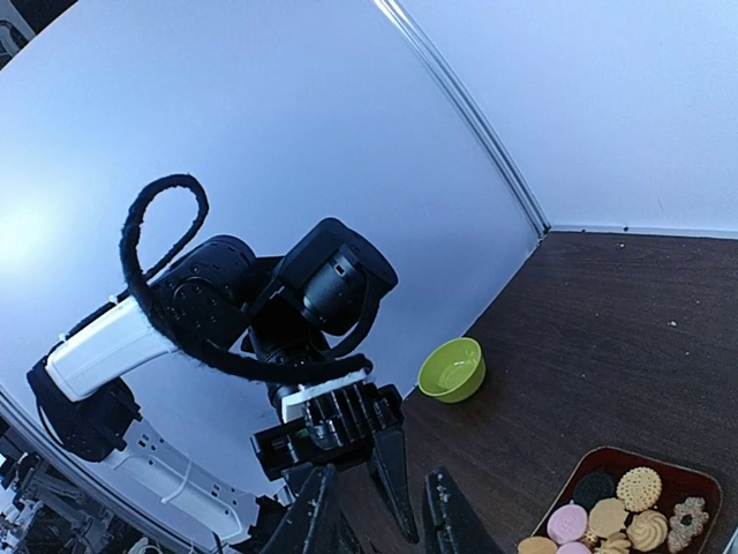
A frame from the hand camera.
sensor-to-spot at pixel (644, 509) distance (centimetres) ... 26.5
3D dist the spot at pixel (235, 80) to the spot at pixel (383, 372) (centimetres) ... 58.0
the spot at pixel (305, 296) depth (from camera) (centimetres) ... 26.4
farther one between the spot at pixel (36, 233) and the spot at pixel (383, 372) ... spot at pixel (383, 372)
